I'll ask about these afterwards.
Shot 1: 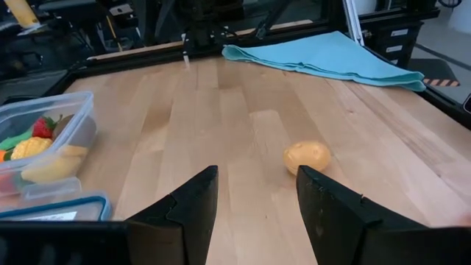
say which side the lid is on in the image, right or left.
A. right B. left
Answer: B. left
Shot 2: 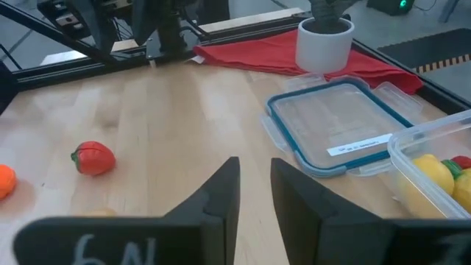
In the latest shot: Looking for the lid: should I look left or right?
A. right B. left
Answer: A. right
